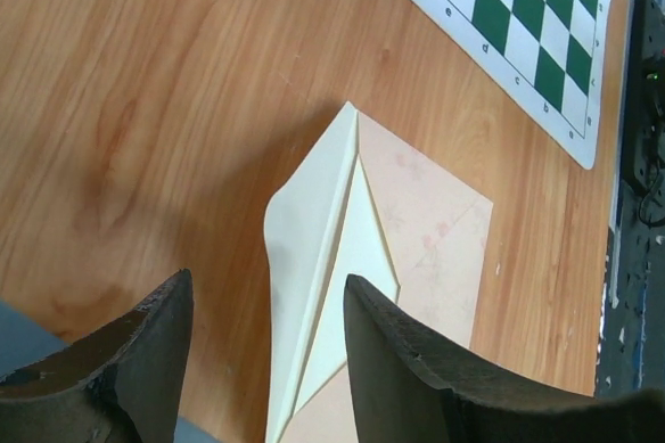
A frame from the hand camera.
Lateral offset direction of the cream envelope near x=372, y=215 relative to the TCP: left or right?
Confirmed: right.

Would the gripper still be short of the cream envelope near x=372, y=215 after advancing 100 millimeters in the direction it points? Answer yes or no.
No

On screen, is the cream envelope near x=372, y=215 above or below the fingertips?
In the photo, the cream envelope near x=372, y=215 is above the fingertips.

